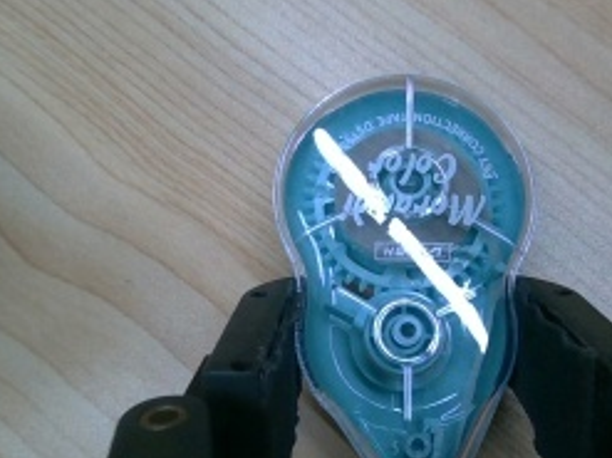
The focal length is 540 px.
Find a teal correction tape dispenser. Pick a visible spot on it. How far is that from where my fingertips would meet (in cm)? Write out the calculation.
Where the fingertips would meet: at (401, 310), depth ≈ 11.2 cm
Teal correction tape dispenser: at (405, 201), depth ≈ 9.1 cm
Ahead = object depth - fingertip depth = 9.1 - 11.2 = -2.1 cm
Right of the fingertips ≈ -0.1 cm
Down from the fingertips ≈ -2.0 cm
Straight-line distance = sqrt(ahead^2 + right^2 + down^2) = sqrt((-2.1)^2 + (-0.1)^2 + (-2.0)^2) = 2.9 cm
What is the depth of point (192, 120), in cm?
12.9
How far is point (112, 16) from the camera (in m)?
0.135
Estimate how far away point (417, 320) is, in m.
0.087
